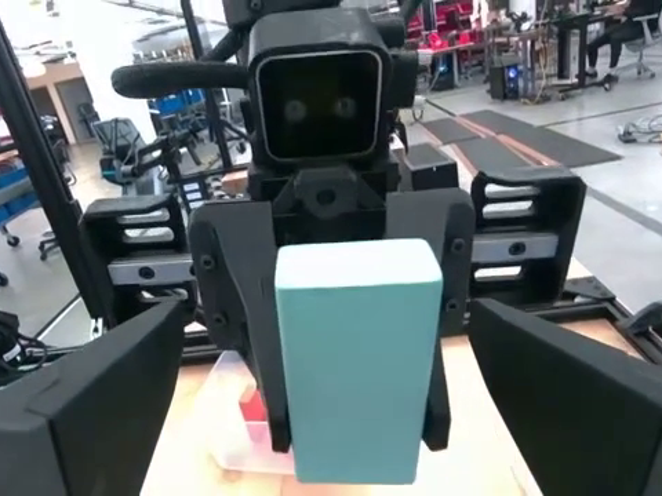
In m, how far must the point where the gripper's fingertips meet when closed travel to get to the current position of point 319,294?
0.028

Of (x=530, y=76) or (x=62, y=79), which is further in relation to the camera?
(x=530, y=76)

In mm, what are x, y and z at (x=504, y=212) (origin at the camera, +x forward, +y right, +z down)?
(185, 69, -14)

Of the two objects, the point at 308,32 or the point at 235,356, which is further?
the point at 235,356

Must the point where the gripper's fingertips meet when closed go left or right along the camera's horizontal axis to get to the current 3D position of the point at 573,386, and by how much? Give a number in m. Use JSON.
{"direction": "right", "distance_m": 0.040}

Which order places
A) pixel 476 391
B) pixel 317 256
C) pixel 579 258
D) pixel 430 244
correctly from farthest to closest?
1. pixel 579 258
2. pixel 476 391
3. pixel 430 244
4. pixel 317 256

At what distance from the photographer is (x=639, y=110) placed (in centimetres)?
473.2

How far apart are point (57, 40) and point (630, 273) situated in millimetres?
5249

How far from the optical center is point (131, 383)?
0.247ft

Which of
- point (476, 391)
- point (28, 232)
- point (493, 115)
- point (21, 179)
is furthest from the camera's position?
point (493, 115)

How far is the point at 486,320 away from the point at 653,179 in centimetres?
383.0

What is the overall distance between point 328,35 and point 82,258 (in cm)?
60.3

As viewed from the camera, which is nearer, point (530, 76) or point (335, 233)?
point (335, 233)

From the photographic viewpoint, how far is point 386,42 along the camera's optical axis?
16.8 cm

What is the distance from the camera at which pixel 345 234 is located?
0.587ft

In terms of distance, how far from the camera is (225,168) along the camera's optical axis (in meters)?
1.978

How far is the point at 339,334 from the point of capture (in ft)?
0.289

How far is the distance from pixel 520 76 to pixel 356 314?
669.8 centimetres

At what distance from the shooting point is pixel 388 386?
0.315ft

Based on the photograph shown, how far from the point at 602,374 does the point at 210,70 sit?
6.61 inches

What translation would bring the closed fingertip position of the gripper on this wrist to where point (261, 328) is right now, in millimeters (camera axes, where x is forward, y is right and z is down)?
(14, -20, 5)

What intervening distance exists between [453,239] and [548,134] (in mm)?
5030

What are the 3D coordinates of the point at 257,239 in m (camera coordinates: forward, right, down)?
(0.147, -0.025, -0.003)

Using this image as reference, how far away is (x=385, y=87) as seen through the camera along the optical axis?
0.168 metres

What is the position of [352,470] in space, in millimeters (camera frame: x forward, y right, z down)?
(110, 5, 55)

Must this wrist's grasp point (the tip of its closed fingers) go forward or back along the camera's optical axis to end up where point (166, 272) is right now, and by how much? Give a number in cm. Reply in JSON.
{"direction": "forward", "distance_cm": 6.8}

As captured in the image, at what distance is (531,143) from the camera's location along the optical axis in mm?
4386
